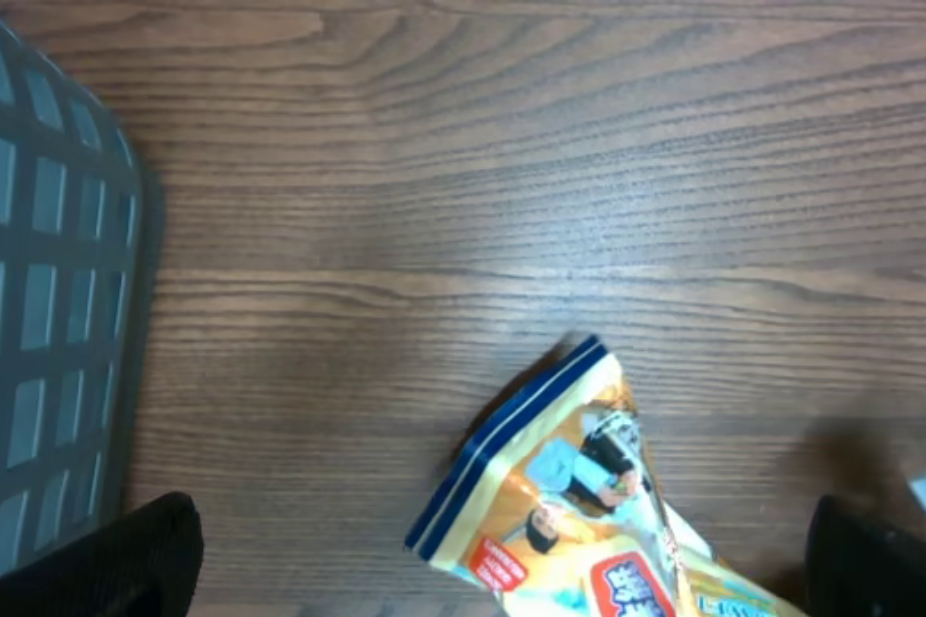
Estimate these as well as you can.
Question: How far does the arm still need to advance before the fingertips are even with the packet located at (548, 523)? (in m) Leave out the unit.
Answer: 0.117

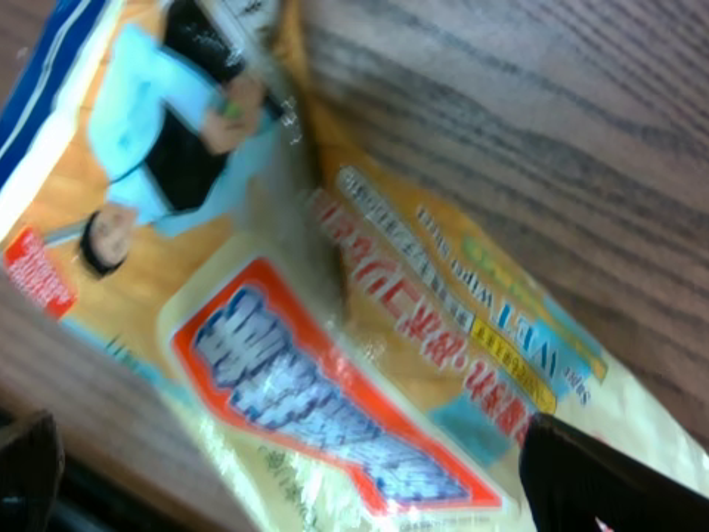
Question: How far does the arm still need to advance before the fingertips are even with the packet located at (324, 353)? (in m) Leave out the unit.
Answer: 0.036

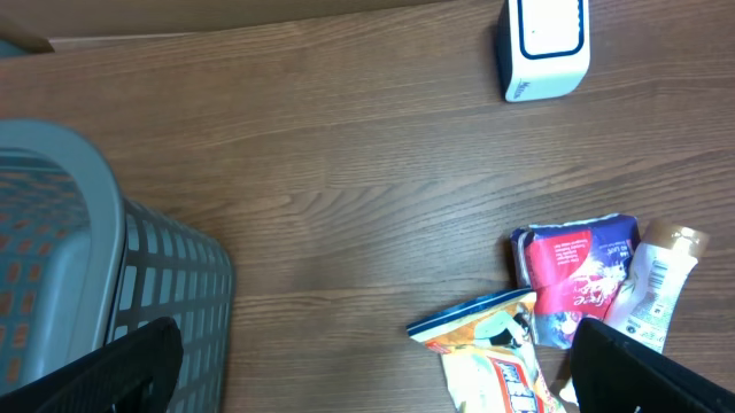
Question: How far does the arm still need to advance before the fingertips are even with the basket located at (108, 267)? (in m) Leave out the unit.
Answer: 0.091

